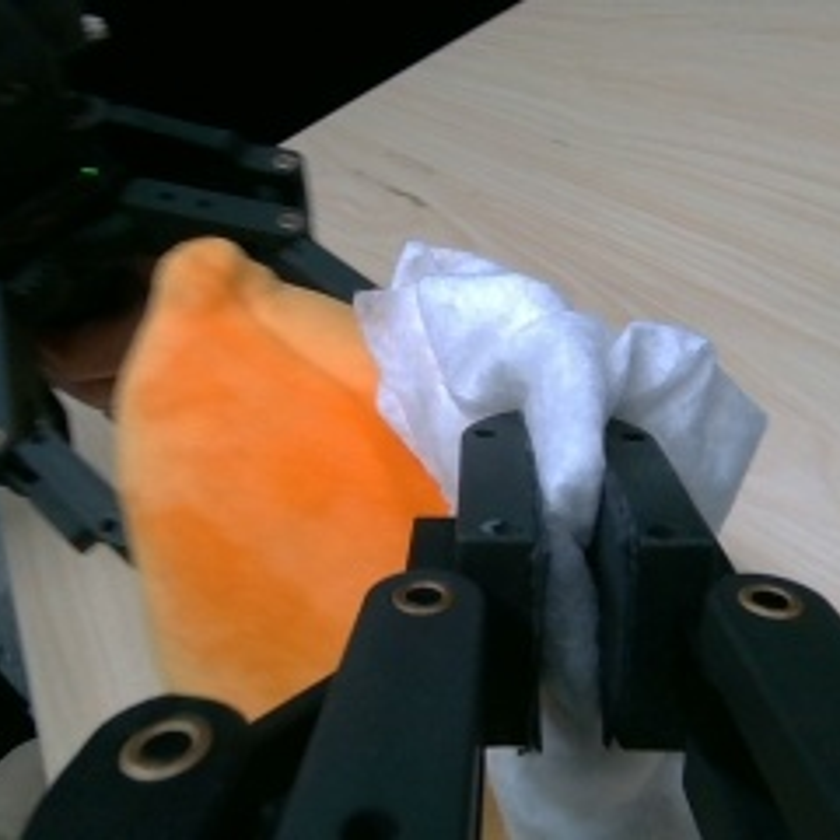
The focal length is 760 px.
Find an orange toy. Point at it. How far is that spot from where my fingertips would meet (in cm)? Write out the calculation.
Where the fingertips would meet: pixel (535, 464), depth: about 11.2 cm
Orange toy: pixel (278, 488), depth: about 11.3 cm
Forward = object depth - fingertip depth = 11.3 - 11.2 = 0.1 cm
Right of the fingertips: about -3.8 cm
Down from the fingertips: about 0.4 cm
Distance = sqrt(forward^2 + right^2 + down^2) = sqrt(0.1^2 + (-3.8)^2 + 0.4^2) = 3.8 cm
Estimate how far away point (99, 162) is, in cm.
19.5
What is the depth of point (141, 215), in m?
0.195
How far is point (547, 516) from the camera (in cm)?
8.8
